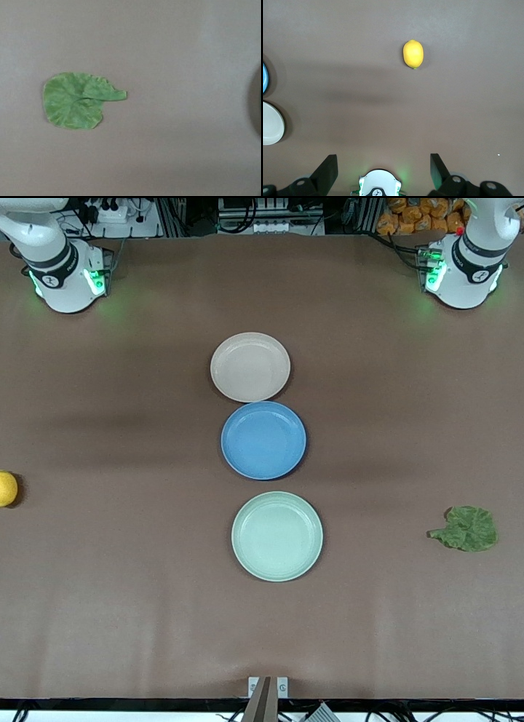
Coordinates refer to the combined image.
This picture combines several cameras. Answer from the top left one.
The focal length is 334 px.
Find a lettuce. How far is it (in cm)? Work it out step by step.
Pixel: (77, 100)
Edges: (81, 129), (86, 74)
Size in the image = sqrt((86 - 81)**2 + (129 - 74)**2) = 55 px
Actual size ~ 10.0 cm
Depth = focal length * actual size / size in the image = 334 * 10.0 / 55 = 60.7 cm
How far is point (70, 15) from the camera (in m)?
0.599
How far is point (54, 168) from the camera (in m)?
0.620
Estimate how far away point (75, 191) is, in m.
0.624
